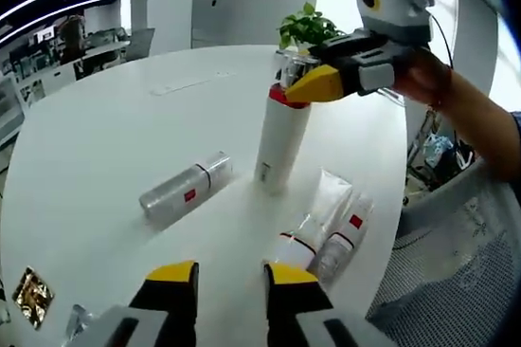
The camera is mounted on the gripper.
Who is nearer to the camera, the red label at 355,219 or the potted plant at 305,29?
The red label.
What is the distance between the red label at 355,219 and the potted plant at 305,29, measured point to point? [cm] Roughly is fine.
Approximately 101 centimeters.
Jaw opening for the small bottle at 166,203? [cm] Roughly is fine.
Approximately 4 centimeters.
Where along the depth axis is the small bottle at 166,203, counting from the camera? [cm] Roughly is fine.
Approximately 20 centimeters.
